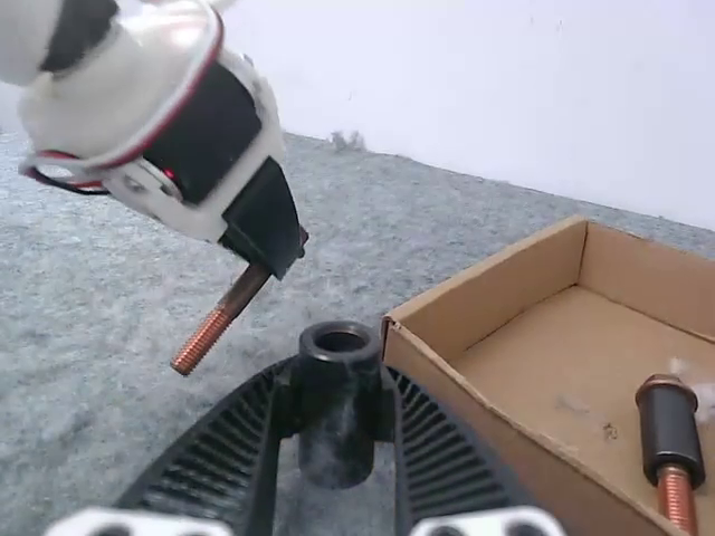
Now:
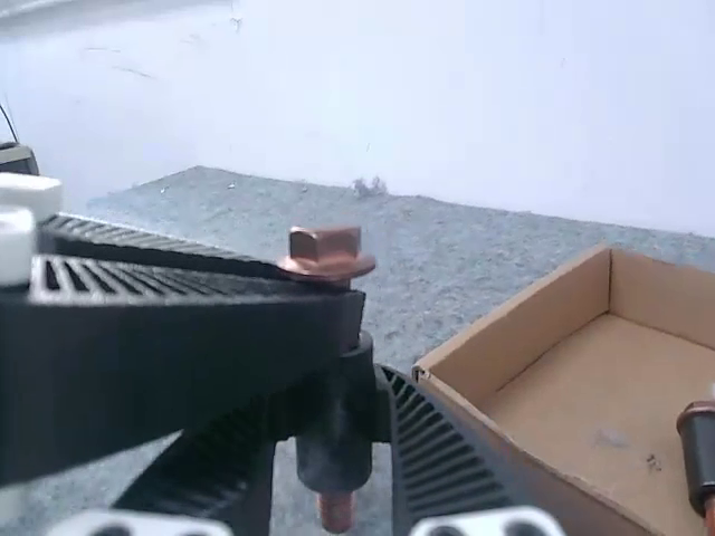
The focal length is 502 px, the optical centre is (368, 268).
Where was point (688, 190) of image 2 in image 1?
[665, 173]
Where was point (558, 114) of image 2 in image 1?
[547, 83]
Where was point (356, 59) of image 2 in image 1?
[346, 2]
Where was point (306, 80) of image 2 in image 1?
[290, 19]
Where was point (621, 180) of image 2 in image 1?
[601, 157]
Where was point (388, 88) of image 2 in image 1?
[376, 37]
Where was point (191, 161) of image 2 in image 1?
hidden
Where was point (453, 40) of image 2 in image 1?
out of view
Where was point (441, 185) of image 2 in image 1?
[421, 146]
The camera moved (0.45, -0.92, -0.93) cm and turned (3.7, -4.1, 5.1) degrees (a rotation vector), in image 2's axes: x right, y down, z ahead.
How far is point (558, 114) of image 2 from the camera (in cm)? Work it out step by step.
Match in image 1: (547, 83)
Lens distortion: small
With the camera's turn undone = (547, 83) rotated by (-3.7, 4.1, -5.1) degrees = (568, 98)
Disparity in y = 98 - 114 = -16 px
Pixels from centre = 98 - 268 = -170 px
Depth = (focal length * move down - pixels from centre * move ahead) / disparity = (502 * (-0.92) - (-170) * (-0.93)) / (-16) = (-461.84 - 158.1) / (-16) = -619.94 / (-16) = 38.7 cm
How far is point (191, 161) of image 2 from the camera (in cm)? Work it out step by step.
Match in image 1: hidden, so can't triangulate
Depth by eye ≈ 66.1 cm
